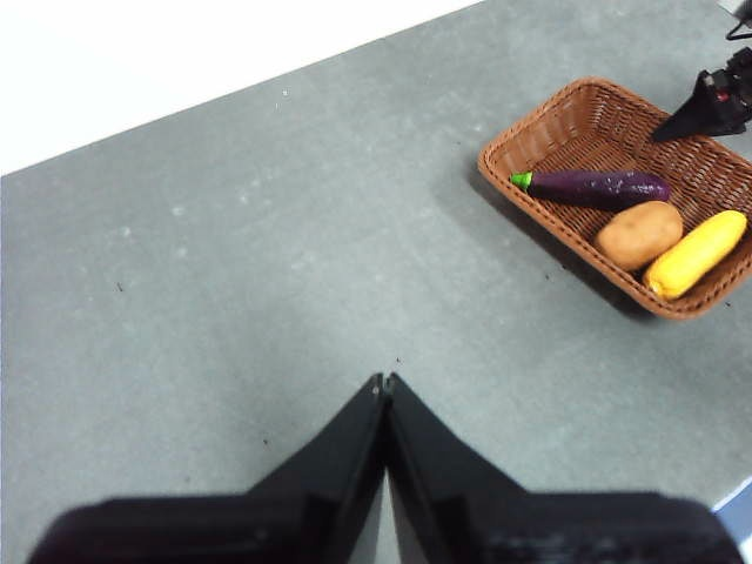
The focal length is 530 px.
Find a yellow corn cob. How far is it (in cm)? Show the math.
Location: (697, 253)
Endpoints: (685, 238), (711, 269)
Size in the image = sqrt((711 - 685)**2 + (269 - 238)**2) = 40 px
Actual size ~ 3.8 cm
Depth = focal length * actual size / size in the image = 530 * 3.8 / 40 = 50.4 cm
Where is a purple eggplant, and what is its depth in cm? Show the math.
Location: (598, 185)
Endpoints: (588, 206), (589, 170)
Size in the image = sqrt((589 - 588)**2 + (206 - 170)**2) = 36 px
Actual size ~ 4.0 cm
Depth = focal length * actual size / size in the image = 530 * 4.0 / 36 = 58.9 cm
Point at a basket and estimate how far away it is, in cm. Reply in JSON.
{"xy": [562, 234], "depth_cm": 54.8}
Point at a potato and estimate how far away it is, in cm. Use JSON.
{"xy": [638, 234], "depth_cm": 53.5}
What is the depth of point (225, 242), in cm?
63.2
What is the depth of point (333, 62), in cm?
83.8
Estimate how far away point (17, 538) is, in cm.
44.8
